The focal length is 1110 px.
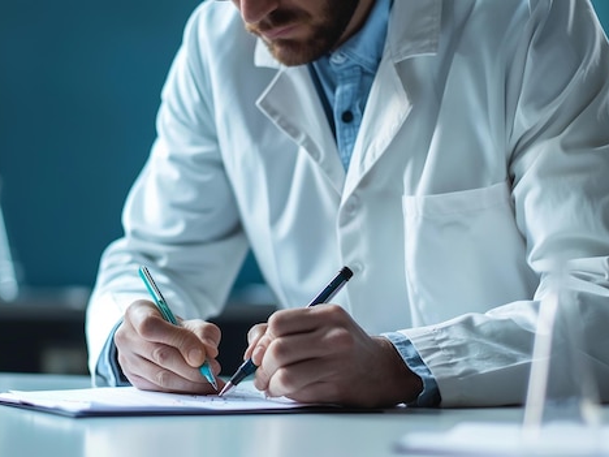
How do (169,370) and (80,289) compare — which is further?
(80,289)

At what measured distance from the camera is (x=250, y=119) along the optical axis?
1.79 meters

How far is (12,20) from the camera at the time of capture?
3.42 metres

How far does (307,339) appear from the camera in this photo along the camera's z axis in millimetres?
1156

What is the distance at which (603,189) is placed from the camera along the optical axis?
1.37m

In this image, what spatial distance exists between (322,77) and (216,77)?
195 millimetres

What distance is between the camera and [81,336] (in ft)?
9.93

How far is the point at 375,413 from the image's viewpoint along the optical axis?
1.13 metres

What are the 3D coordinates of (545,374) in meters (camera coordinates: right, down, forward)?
(0.16, 0.10, 0.74)

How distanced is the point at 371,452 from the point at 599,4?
112 inches

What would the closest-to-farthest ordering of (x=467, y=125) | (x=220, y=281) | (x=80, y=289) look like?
1. (x=467, y=125)
2. (x=220, y=281)
3. (x=80, y=289)

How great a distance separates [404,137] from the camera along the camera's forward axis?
1.60m

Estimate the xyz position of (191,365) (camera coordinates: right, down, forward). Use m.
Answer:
(-0.13, 0.16, 1.27)

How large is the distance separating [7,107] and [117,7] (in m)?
0.46

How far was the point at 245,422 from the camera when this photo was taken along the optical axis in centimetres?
104

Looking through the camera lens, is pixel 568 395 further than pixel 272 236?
No

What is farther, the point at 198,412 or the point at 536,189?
the point at 536,189

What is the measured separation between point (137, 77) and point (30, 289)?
2.40 ft

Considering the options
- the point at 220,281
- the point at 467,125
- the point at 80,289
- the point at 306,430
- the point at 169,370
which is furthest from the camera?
the point at 80,289

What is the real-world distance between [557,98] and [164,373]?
0.61 metres

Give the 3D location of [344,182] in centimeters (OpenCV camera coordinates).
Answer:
(6, -7, 164)

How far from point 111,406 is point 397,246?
625 mm

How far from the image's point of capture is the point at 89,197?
3398mm
